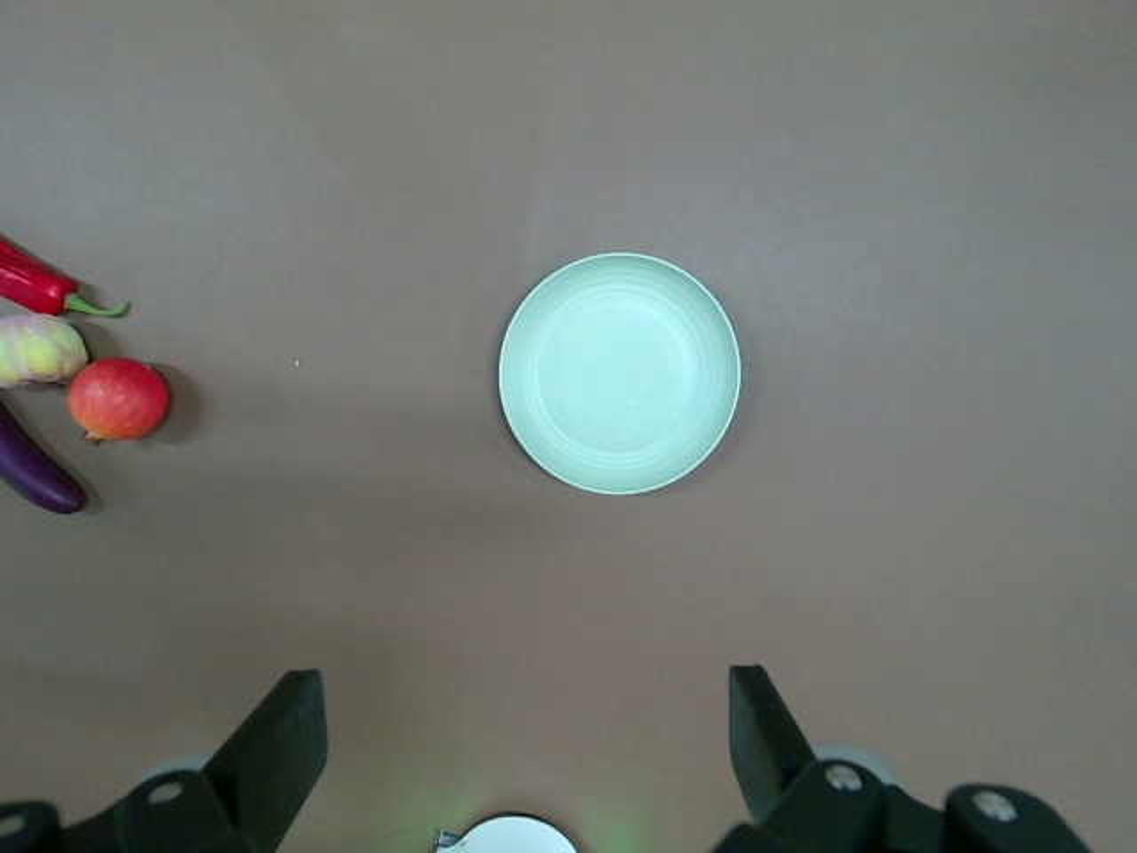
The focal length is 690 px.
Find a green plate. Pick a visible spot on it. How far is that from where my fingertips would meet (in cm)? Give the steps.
Where the fingertips would meet: pixel (527, 679), depth ≈ 16.4 cm
Green plate: pixel (619, 374), depth ≈ 65.3 cm
Forward = object depth − fingertip depth = 65.3 − 16.4 = 48.9 cm
Right of the fingertips ≈ 5.5 cm
Down from the fingertips ≈ -11.2 cm
Total distance = √(forward² + right² + down²) = √(48.9² + 5.5² + (-11.2)²) = 50.5 cm
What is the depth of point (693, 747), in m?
0.710
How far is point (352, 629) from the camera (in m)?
0.706
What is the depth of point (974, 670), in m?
0.689
